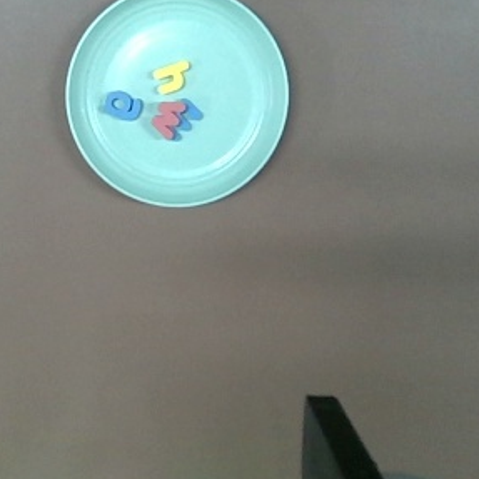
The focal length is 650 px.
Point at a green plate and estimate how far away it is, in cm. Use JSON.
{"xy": [222, 107], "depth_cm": 60.1}
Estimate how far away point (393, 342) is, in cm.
65.0
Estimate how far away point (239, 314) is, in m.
0.65
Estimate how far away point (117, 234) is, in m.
0.63
